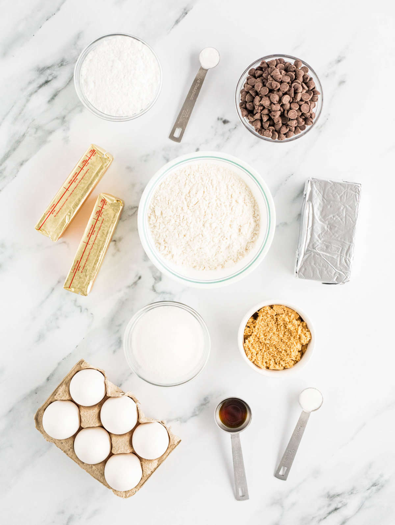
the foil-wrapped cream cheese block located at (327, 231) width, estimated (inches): 2.5
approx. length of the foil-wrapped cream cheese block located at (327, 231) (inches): 4.5
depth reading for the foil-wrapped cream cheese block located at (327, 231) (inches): 22.7
